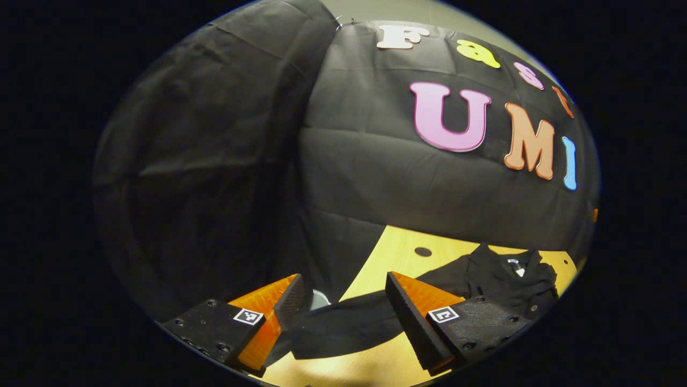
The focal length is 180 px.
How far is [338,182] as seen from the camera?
63.5 cm

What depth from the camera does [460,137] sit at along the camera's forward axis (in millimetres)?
465

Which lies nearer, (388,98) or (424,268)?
(424,268)

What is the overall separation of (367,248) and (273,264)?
1.234 ft

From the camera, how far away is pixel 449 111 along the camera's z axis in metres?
0.459

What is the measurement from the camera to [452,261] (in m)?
0.341

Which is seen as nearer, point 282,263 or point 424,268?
point 424,268

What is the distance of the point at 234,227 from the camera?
0.348 m

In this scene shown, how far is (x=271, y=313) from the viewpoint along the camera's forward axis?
7.5 cm

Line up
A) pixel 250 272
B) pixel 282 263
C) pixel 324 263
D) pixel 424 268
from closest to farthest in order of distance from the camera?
1. pixel 424 268
2. pixel 250 272
3. pixel 282 263
4. pixel 324 263

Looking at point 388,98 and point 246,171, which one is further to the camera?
point 388,98

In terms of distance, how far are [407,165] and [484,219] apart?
38.7 centimetres

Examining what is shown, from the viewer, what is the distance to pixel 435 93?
45.9cm

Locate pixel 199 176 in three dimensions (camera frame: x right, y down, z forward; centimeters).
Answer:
(-26.3, -3.8, 23.0)

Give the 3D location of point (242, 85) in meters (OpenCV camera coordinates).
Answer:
(-0.220, -0.272, 0.250)

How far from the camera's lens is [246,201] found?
37.5 cm

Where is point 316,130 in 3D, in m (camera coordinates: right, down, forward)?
(-0.104, -0.285, 0.620)

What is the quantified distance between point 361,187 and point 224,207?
45.1cm

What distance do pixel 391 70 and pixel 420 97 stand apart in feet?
0.620

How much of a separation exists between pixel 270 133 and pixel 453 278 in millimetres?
610

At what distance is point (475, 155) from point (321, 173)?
23.08 inches

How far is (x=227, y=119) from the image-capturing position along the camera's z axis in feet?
0.837

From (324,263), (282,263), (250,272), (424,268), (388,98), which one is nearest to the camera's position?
(424,268)
